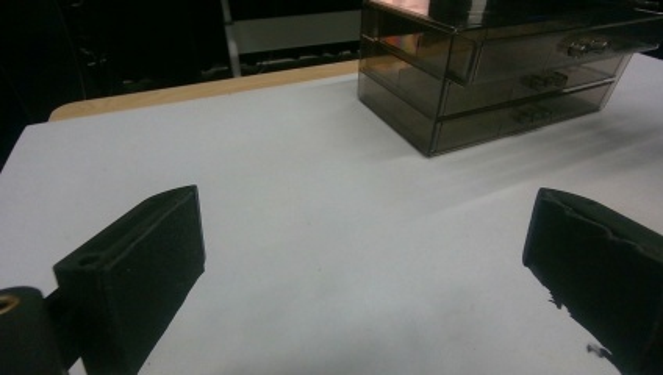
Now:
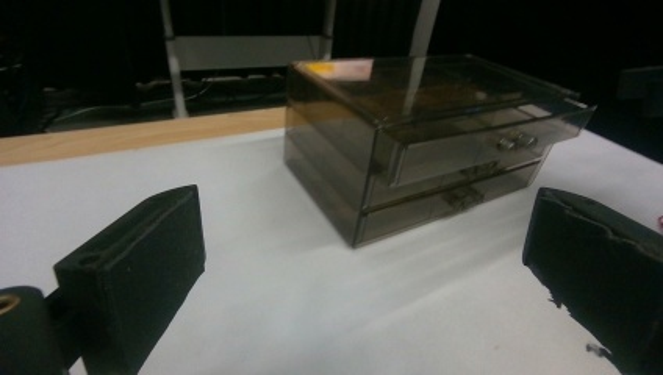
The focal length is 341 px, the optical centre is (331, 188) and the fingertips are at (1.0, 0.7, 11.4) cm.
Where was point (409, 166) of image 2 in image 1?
[483, 65]
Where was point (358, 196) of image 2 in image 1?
[434, 104]
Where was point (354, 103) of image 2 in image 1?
[427, 18]
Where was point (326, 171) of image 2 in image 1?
[399, 93]
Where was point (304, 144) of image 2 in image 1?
[377, 75]
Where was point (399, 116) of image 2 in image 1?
[471, 24]
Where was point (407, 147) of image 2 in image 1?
[482, 45]
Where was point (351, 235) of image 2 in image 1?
[426, 145]
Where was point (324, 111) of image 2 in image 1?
[397, 35]
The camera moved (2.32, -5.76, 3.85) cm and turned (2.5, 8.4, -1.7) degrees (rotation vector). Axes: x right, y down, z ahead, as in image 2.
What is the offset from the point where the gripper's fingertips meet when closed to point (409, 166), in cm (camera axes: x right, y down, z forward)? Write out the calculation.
In image 1: (483, 65)
Lens distortion: small
Corrected for the turn = (483, 65) rotated by (-2.5, -8.4, 1.7) degrees = (428, 91)
Parallax in y = 91 - 166 = -75 px
Pixels from centre = 91 - 188 = -97 px
Depth = (focal length × move down - pixels from centre × move ahead) / parallax = (341 × (-5.76) - (-97) × 3.85) / (-75) = (-1964.16 - (-373.45)) / (-75) = -1590.71 / (-75) = 21.2 cm
Right of the camera = (x - centre x) × depth / focal length = (409 - 331) × 21.2 / 341 = 4.8 cm
Down from the camera = (y - centre y) × depth / focal length = (166 - 188) × 21.2 / 341 = -1.4 cm
From the fingertips = (right, down, depth) - fingertips = (4.8, -1.4, 21.2) - (1.0, 0.7, 11.4) = (3.8, -2.1, 9.8) cm
Between the fingers? no
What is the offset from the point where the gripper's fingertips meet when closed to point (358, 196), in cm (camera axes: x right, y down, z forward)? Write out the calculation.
In image 1: (434, 104)
Lens distortion: small
Corrected for the turn = (434, 104) rotated by (-2.5, -8.4, 1.7) degrees = (383, 124)
Parallax in y = 124 - 196 = -72 px
Pixels from centre = 124 - 188 = -64 px
Depth = (focal length × move down - pixels from centre × move ahead) / parallax = (341 × (-5.76) - (-64) × 3.85) / (-72) = (-1964.16 - (-246.4)) / (-72) = -1717.76 / (-72) = 23.9 cm
Right of the camera = (x - centre x) × depth / focal length = (358 - 331) × 23.9 / 341 = 1.9 cm
Down from the camera = (y - centre y) × depth / focal length = (196 - 188) × 23.9 / 341 = 0.6 cm
From the fingertips = (right, down, depth) - fingertips = (1.9, 0.6, 23.9) - (1.0, 0.7, 11.4) = (0.9, -0.1, 12.5) cm
Between the fingers? no
